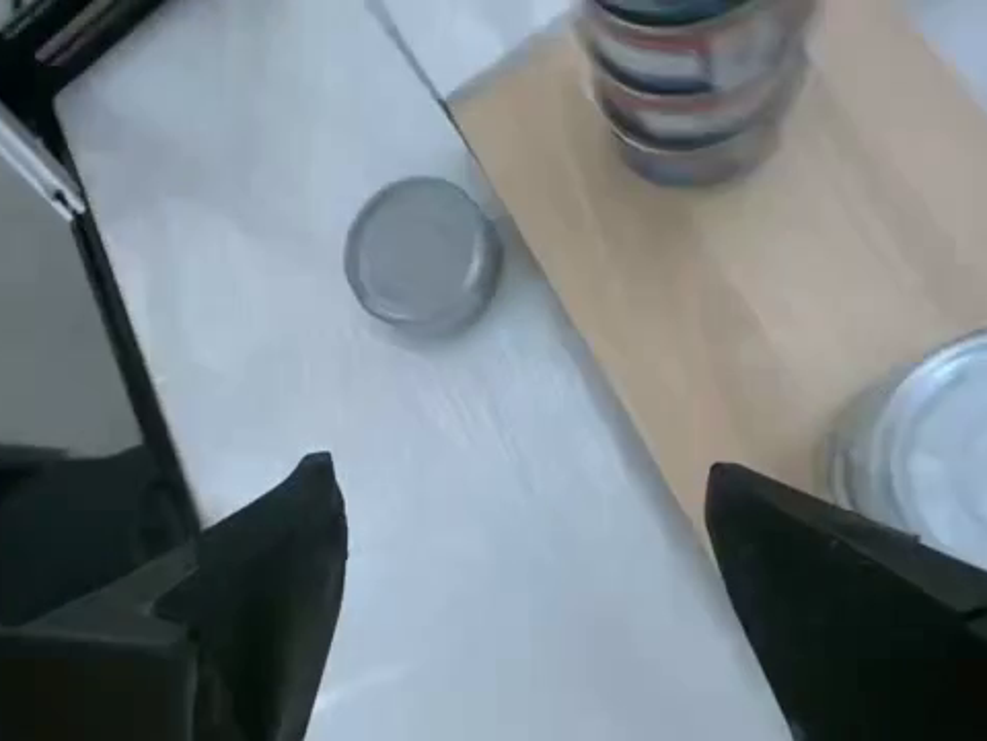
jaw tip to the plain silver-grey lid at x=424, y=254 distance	27 cm
